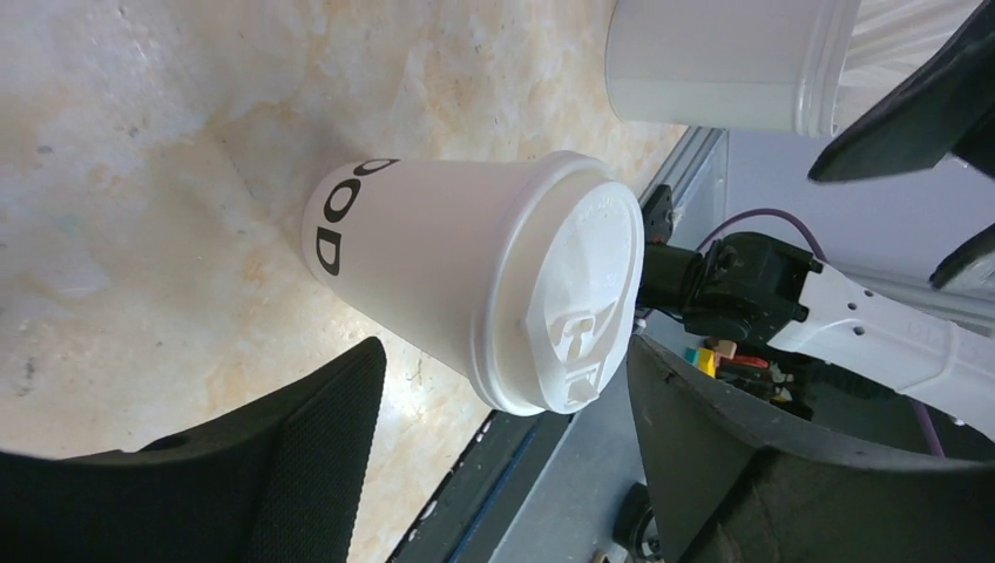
Relative to the jaws, the side-to-side position of the cup seen at (481, 252) is 0.7 cm to the left.
To be level with the cup seen at (481, 252), the gripper must still advance 1.4 cm.
